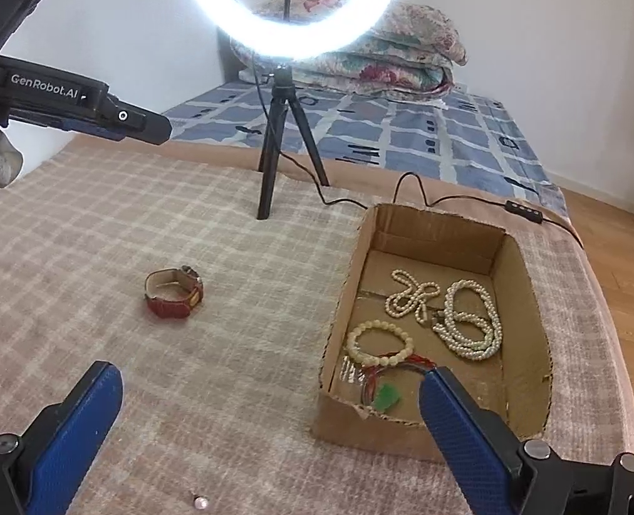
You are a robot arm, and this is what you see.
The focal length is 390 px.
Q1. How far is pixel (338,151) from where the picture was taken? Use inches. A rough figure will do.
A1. ~30 in

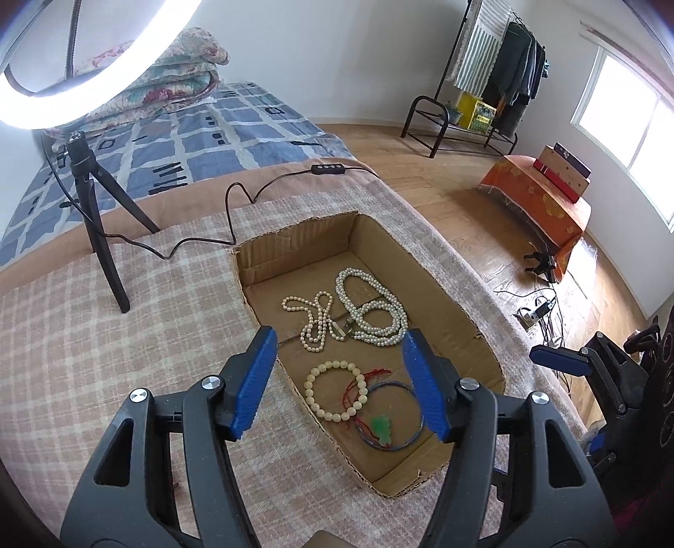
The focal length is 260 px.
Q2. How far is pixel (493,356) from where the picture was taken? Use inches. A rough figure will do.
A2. ~8 in

